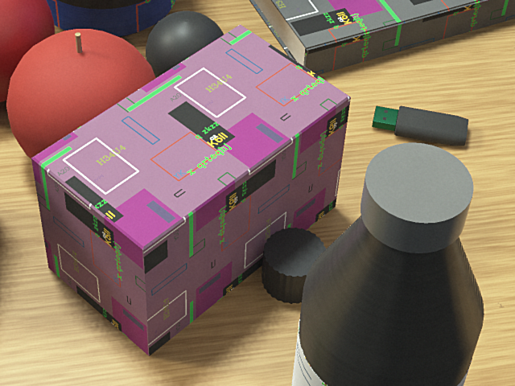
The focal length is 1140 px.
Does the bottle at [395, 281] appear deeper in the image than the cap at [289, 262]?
No
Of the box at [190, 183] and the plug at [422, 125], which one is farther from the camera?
The plug, I'd say.
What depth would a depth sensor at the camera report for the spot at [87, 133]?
Roughly 47.2 centimeters.
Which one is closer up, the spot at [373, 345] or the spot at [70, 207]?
The spot at [373, 345].
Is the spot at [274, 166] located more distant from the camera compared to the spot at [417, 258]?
Yes
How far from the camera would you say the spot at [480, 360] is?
49.4 centimeters or so.
